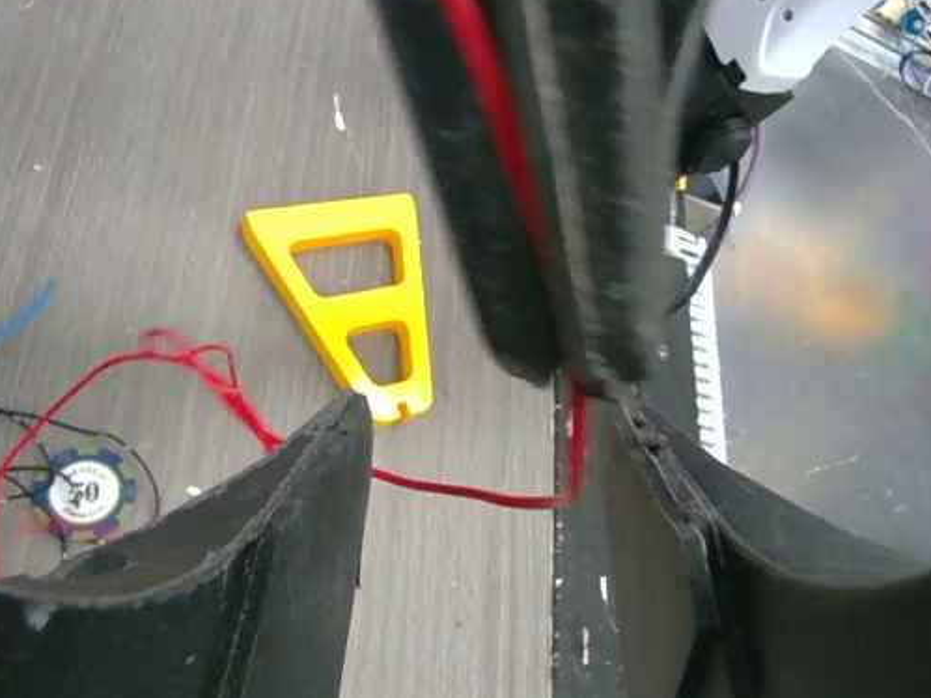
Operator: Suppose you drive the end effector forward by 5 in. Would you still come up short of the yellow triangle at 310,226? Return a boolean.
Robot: true
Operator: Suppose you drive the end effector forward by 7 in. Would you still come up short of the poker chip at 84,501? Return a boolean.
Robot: false
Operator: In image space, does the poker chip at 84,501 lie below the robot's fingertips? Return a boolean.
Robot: true
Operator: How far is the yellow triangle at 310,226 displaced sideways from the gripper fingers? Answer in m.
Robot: 0.102 m left
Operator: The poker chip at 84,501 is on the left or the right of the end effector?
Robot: left
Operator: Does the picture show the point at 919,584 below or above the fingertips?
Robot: below
